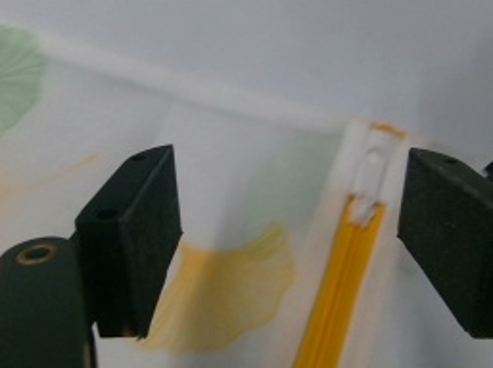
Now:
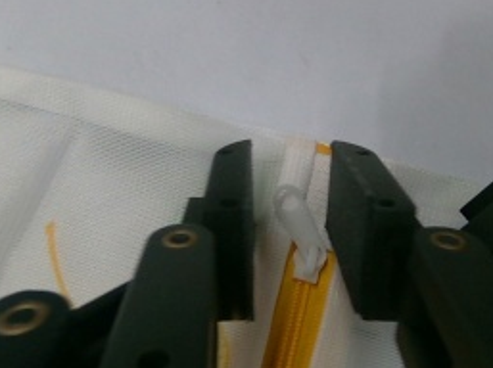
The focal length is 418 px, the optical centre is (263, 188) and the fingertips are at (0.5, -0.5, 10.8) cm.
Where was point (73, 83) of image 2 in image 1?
[173, 68]
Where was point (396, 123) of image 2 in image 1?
[432, 108]
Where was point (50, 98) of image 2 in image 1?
[155, 78]
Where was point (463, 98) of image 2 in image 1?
[488, 93]
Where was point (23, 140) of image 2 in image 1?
[134, 109]
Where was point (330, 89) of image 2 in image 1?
[379, 81]
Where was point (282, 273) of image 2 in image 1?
[339, 218]
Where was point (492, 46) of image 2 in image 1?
out of view
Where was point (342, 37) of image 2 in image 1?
[390, 42]
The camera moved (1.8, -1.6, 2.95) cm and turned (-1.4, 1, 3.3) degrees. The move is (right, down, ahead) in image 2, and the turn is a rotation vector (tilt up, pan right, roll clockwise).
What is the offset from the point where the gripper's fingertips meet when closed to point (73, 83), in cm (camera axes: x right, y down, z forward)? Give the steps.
Match in image 1: (173, 68)
Lens distortion: small
With the camera's turn undone = (173, 68) rotated by (1.4, -1, -3.3) degrees = (158, 62)
Parallax in x = 158 - 73 = 85 px
Pixels from centre = 158 - 263 = -105 px
Depth = (focal length * move right - pixels from centre * move ahead) / parallax = (418 * 1.8 - (-105) * 2.95) / 85 = (752.4 - (-309.75)) / 85 = 1062.15 / 85 = 12.5 cm
Right of the camera = (x - centre x) * depth / focal length = (73 - 263) * 12.5 / 418 = -5.7 cm
Down from the camera = (y - centre y) * depth / focal length = (83 - 188) * 12.5 / 418 = -3.1 cm
From the fingertips = (right, down, depth) - fingertips = (-5.7, -3.1, 12.5) - (0.5, -0.5, 10.8) = (-6.2, -2.6, 1.7) cm
Between the fingers? no
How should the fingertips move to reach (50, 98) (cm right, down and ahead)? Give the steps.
Match in image 1: (155, 78)
Lens distortion: small
With the camera's turn undone = (155, 78) rotated by (1.4, -1, -3.3) degrees = (140, 73)
Parallax in x = 140 - 50 = 90 px
Pixels from centre = 140 - 263 = -123 px
Depth = (focal length * move right - pixels from centre * move ahead) / parallax = (418 * 1.8 - (-123) * 2.95) / 90 = (752.4 - (-362.85)) / 90 = 1115.25 / 90 = 12.4 cm
Right of the camera = (x - centre x) * depth / focal length = (50 - 263) * 12.4 / 418 = -6.3 cm
Down from the camera = (y - centre y) * depth / focal length = (98 - 188) * 12.4 / 418 = -2.7 cm
From the fingertips = (right, down, depth) - fingertips = (-6.3, -2.7, 12.4) - (0.5, -0.5, 10.8) = (-6.8, -2.2, 1.6) cm
Between the fingers? no
